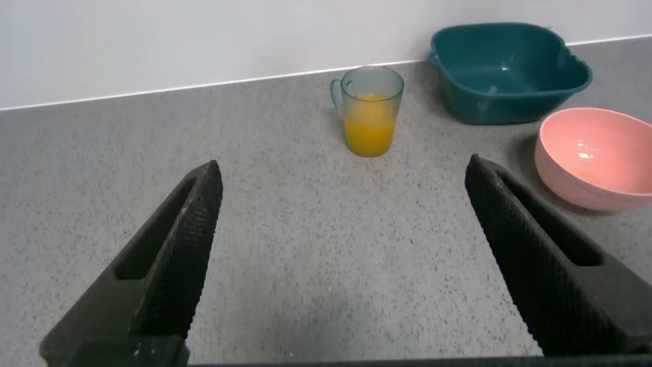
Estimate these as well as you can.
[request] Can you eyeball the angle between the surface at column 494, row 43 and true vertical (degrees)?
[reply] around 19 deg
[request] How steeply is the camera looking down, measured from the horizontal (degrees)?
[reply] around 50 deg
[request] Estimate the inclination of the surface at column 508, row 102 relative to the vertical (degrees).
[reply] around 22 deg
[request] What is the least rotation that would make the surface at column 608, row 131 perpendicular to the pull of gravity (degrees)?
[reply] around 59 deg
